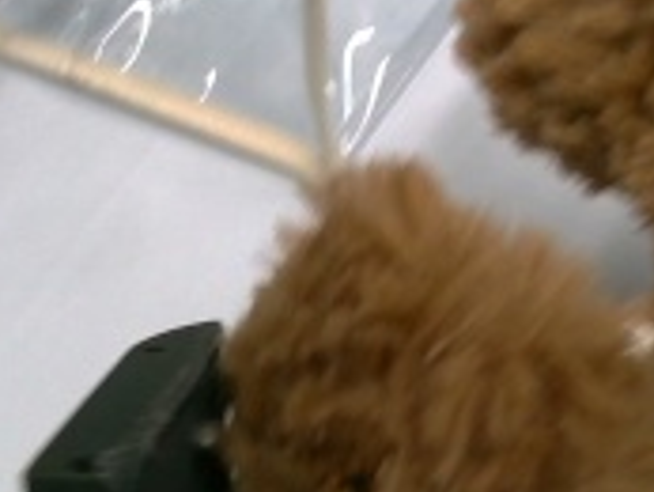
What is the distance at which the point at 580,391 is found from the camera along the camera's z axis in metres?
0.08

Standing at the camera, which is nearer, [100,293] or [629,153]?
[629,153]

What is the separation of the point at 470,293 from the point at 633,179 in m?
0.07

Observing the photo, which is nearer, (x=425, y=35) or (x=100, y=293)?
(x=100, y=293)

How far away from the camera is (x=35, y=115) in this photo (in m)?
0.31

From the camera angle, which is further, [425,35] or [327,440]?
[425,35]

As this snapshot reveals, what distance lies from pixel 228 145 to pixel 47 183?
0.06m

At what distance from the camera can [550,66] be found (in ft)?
0.49

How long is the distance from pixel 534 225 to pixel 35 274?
0.16m

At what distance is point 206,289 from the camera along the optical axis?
257 mm

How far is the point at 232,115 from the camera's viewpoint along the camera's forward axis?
0.941 ft

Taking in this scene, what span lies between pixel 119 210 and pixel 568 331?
0.720ft

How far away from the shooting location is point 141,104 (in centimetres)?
29.7

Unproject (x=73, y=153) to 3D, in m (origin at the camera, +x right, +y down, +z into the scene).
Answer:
(-0.087, -0.031, 0.296)

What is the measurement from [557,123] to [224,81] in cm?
16.9

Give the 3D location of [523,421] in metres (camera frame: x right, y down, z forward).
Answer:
(0.019, 0.017, 0.078)

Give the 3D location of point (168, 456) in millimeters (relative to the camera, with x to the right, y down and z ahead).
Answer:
(-14, 19, 76)

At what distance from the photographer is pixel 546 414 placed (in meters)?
0.08

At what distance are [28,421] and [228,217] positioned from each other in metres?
0.09

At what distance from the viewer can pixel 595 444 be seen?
78 mm

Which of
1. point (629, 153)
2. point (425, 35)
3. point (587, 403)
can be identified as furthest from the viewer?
point (425, 35)

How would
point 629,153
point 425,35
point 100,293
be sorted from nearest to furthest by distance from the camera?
point 629,153
point 100,293
point 425,35

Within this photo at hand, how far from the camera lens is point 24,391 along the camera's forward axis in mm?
250
